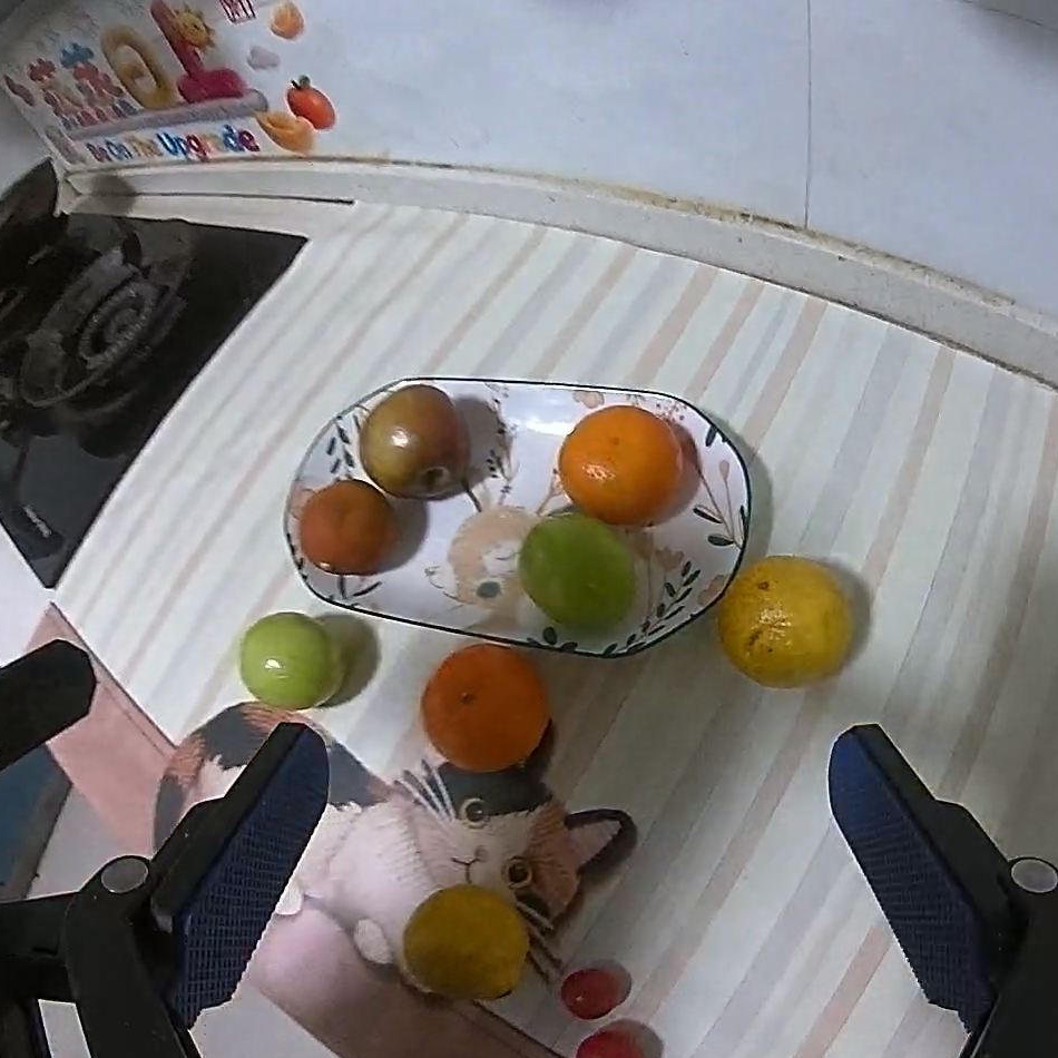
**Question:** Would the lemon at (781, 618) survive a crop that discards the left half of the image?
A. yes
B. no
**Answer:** A. yes

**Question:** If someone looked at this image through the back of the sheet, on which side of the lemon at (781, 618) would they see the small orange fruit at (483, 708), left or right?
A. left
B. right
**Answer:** B. right

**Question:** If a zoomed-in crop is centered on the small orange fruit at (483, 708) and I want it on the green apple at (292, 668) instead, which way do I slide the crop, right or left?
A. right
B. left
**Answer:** B. left

